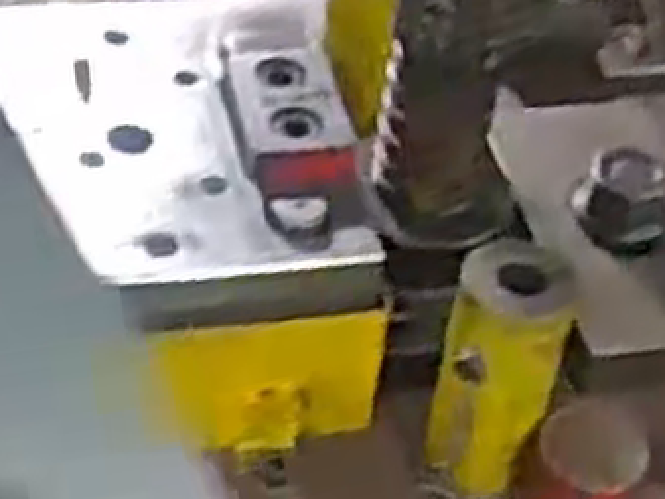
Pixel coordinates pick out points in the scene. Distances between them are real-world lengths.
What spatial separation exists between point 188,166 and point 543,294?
13.8 cm

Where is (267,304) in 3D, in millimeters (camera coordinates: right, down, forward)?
(-23, 20, 539)

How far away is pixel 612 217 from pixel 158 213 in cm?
20.6

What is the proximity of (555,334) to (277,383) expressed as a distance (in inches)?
4.12

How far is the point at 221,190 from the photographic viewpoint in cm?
55.3

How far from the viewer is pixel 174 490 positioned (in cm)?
35.6

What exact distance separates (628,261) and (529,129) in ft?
0.278

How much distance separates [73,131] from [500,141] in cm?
20.4

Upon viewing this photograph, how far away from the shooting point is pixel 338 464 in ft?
2.010

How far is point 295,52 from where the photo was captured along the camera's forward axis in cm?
60.1

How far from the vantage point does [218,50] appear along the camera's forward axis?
1.993ft

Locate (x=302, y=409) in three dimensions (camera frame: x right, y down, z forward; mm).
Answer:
(-11, 59, 566)

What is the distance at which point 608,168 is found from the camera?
649mm

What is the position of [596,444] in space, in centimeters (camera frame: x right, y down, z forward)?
(9.3, 6.9, 53.8)

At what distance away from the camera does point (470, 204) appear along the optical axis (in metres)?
0.602

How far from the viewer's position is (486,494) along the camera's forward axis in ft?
1.864

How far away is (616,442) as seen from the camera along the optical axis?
0.535 m

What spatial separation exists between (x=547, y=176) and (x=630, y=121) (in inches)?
2.38
